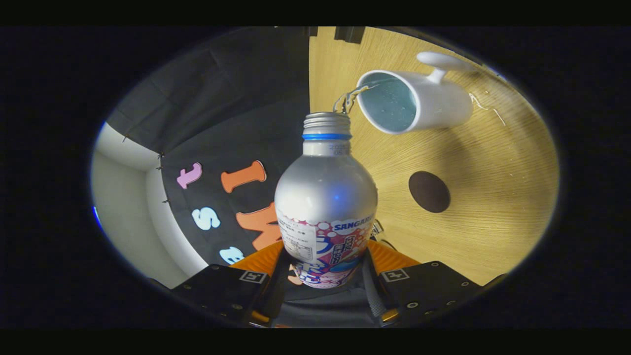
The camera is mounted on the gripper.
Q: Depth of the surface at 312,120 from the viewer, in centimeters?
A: Its depth is about 8.3 centimeters.
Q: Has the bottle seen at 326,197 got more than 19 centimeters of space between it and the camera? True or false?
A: False.
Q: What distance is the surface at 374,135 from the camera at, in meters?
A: It's roughly 0.244 meters from the lens.
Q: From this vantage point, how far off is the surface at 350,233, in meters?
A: Looks like 0.085 meters.
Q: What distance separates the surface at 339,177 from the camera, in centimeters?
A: Roughly 8.1 centimeters.
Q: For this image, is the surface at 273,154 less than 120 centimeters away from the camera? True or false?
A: True.
